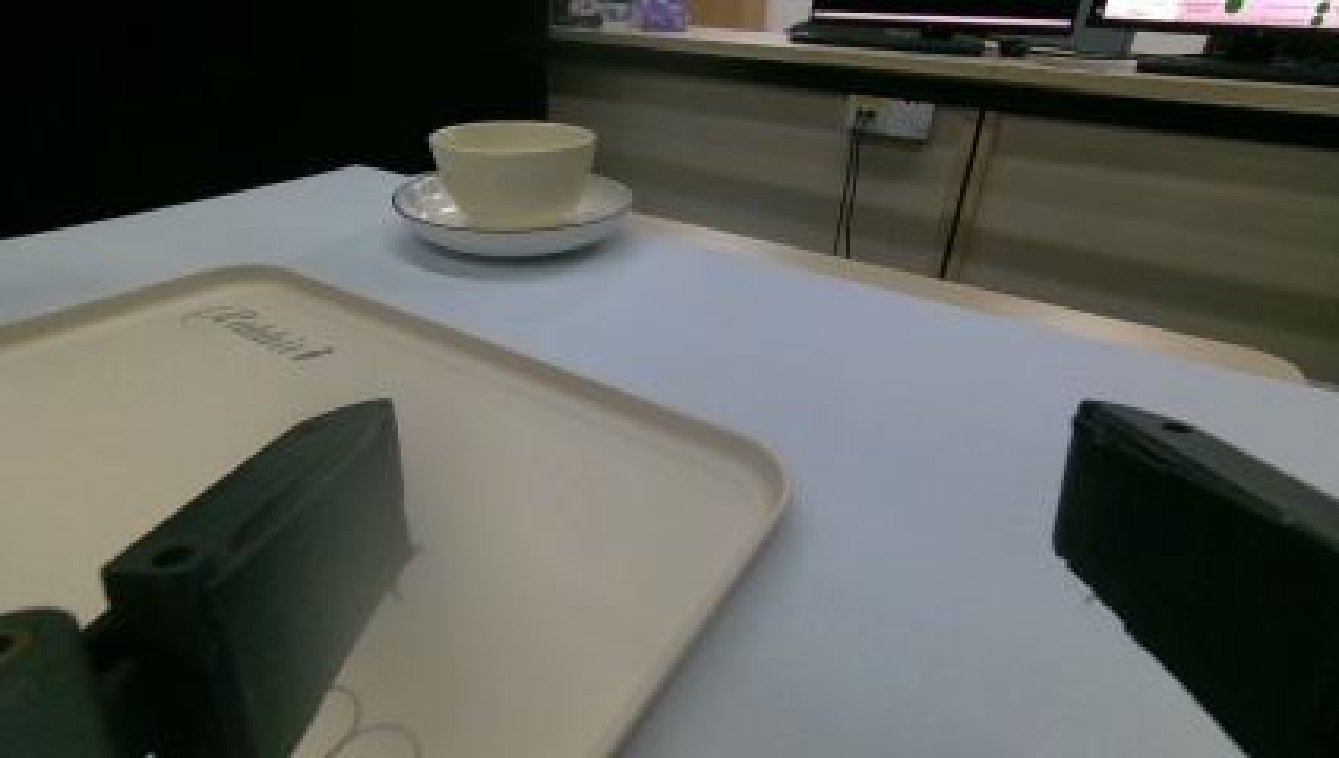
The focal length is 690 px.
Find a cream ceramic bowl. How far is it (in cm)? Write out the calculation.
Position in the image: (513, 165)
Endpoints: (440, 175), (588, 175)
Span in pixels = 588 - 440 = 148 px
Real span ~ 10.3 cm
Distance from the camera = focal length * real span / span in pixels = 690 * 10.3 / 148 = 48.0 cm
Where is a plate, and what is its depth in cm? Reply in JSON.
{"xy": [532, 244], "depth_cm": 45.8}
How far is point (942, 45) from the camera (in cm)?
132.0
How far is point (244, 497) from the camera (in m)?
0.065
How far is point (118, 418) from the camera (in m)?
0.295
